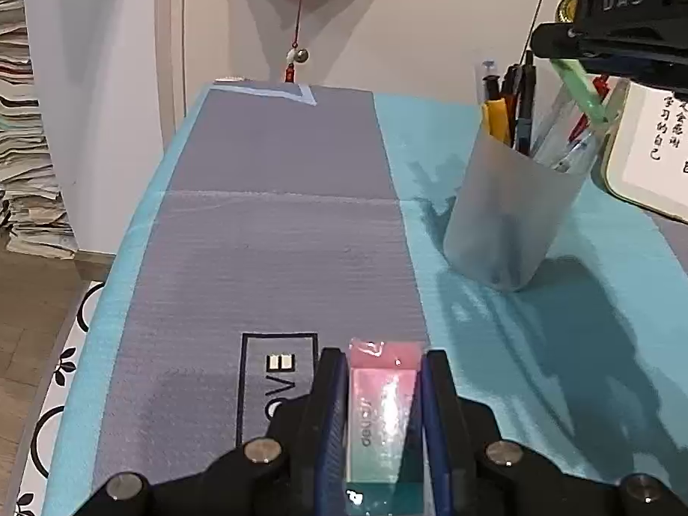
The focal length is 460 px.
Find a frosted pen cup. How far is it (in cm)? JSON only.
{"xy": [513, 203], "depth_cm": 24.6}
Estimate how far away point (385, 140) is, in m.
0.397
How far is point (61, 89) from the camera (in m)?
0.547
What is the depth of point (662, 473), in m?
0.204
